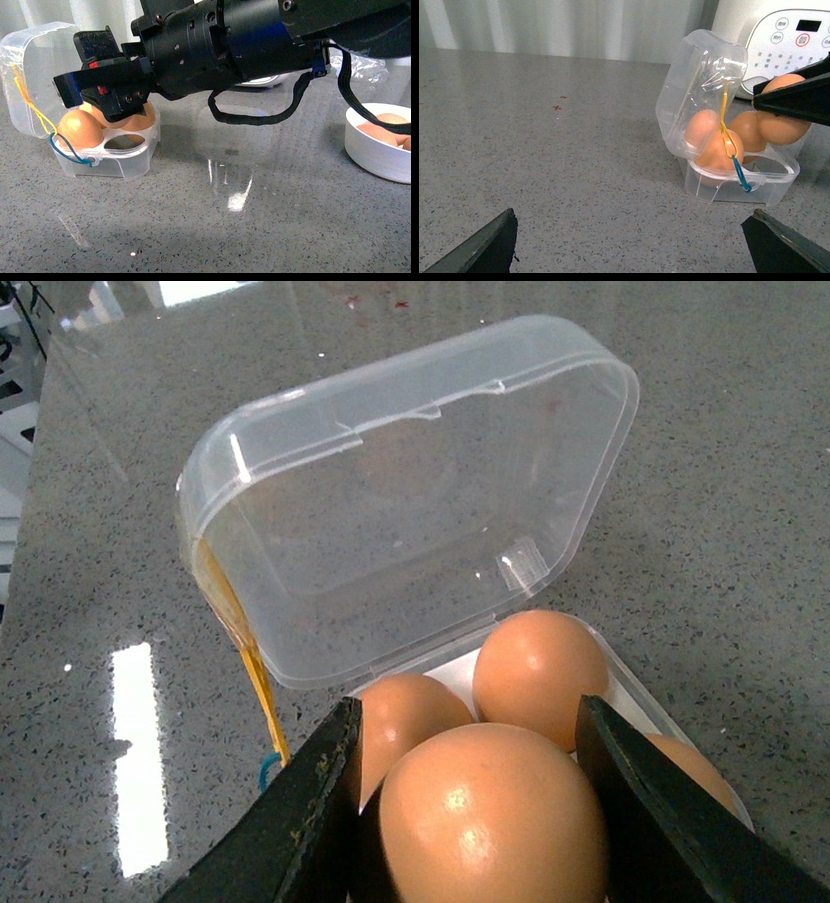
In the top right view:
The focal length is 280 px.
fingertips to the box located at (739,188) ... 7.4 inches.
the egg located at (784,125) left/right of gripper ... Right.
